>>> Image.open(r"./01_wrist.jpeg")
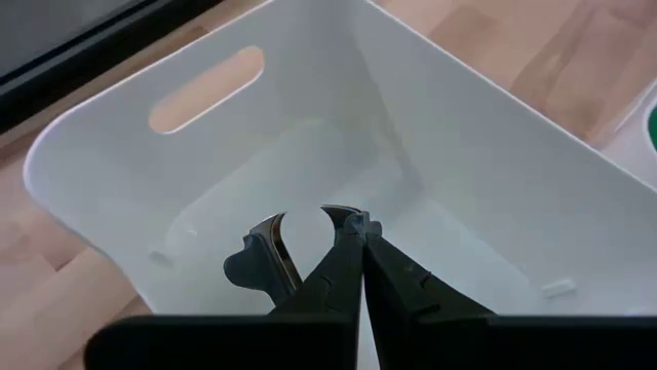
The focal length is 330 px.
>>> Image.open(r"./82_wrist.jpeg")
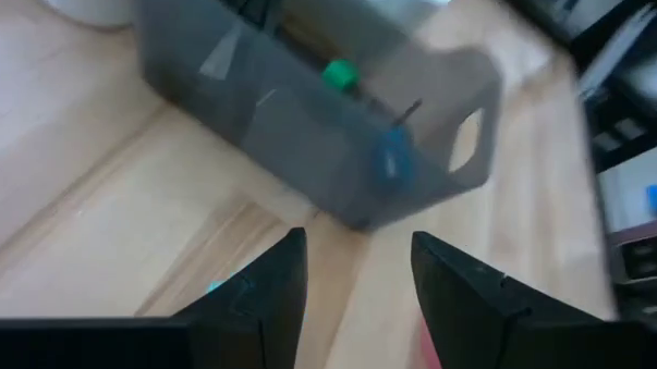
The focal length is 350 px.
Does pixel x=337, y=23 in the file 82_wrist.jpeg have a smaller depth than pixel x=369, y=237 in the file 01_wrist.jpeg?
No.

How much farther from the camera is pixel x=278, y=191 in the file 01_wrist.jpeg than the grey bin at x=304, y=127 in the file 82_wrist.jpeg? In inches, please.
1.1 inches.

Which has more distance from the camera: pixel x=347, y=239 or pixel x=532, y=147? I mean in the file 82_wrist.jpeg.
Pixel x=532, y=147.

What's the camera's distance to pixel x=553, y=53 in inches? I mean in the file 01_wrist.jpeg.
About 10.0 inches.

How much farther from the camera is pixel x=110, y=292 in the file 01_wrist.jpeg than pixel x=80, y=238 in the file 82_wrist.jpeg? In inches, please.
1.0 inches.

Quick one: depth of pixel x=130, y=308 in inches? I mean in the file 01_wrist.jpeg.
About 6.8 inches.

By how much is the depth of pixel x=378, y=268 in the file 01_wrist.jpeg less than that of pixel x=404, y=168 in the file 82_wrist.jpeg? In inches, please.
3.2 inches.

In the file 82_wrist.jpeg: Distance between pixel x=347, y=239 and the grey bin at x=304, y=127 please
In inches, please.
About 3.0 inches.

